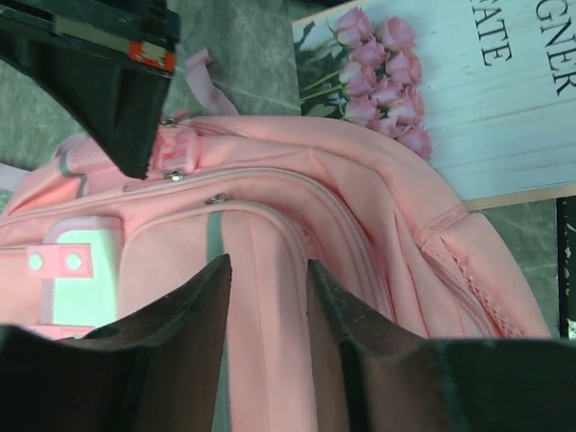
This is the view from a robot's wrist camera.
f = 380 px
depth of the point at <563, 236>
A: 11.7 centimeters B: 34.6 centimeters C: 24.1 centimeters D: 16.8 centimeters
C: 24.1 centimeters
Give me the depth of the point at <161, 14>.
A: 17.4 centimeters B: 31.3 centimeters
A: 17.4 centimeters
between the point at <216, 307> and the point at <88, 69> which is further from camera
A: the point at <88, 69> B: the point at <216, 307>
A: the point at <88, 69>
